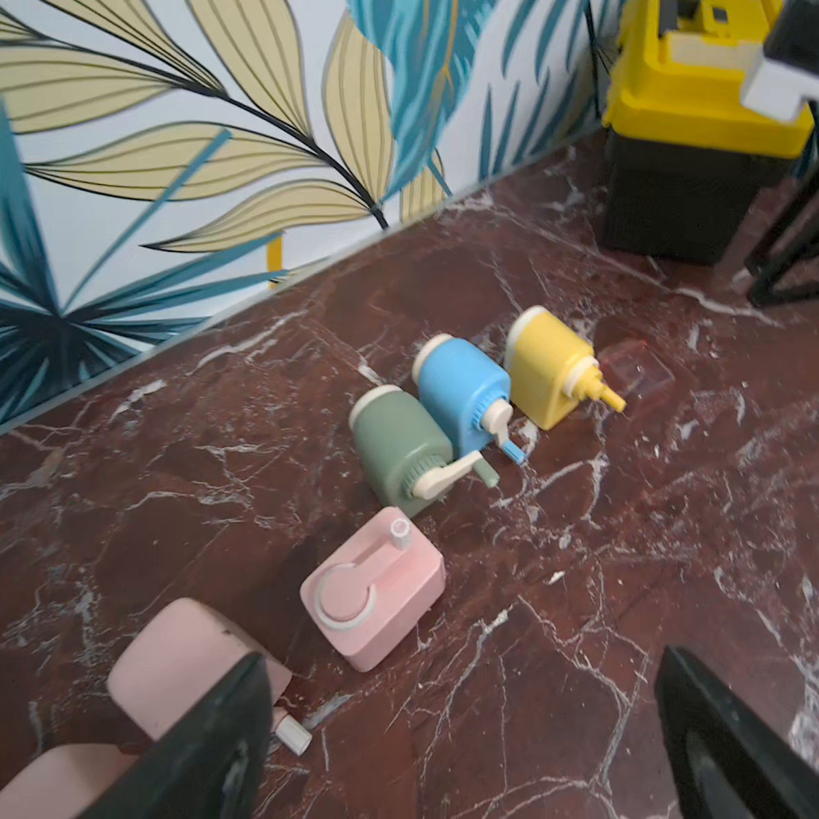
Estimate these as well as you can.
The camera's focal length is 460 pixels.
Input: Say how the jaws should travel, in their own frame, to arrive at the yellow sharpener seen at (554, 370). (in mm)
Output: right by 71 millimetres / down by 51 millimetres / forward by 271 millimetres
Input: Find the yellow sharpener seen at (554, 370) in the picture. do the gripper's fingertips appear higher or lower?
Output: lower
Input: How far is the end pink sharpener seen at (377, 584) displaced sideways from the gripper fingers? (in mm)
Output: left by 52 millimetres
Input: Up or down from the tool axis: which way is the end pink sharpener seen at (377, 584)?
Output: down
